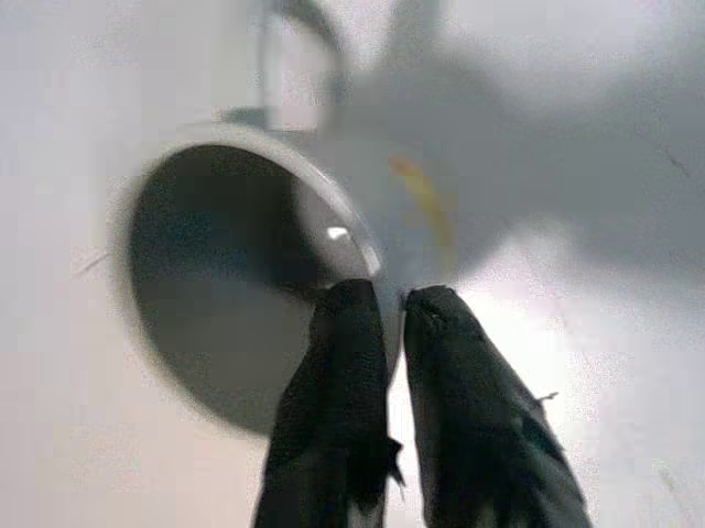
point (589, 409) camera depth: 6.4 inches
sensor-to-point (671, 109) distance: 5.5 inches
point (628, 316) camera range: 6.1 inches
